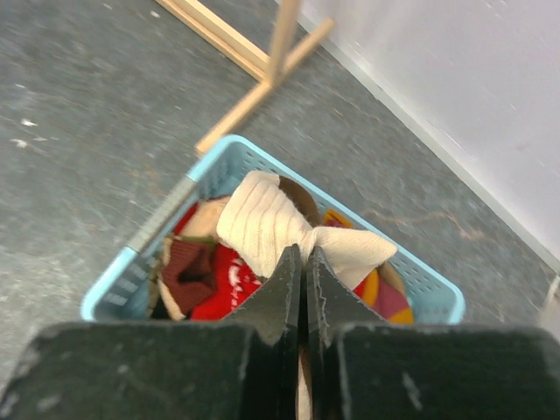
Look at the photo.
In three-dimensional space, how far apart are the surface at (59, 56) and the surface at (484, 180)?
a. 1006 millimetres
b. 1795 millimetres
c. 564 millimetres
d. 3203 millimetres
c.
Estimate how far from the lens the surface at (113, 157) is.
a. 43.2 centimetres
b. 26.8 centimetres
a.
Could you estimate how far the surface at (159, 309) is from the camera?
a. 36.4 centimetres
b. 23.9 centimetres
a.
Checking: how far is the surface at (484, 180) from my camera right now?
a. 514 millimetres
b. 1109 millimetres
a.
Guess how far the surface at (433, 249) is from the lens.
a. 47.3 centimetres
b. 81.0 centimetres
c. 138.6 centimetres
a.
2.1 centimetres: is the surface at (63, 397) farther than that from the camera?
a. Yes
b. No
a.
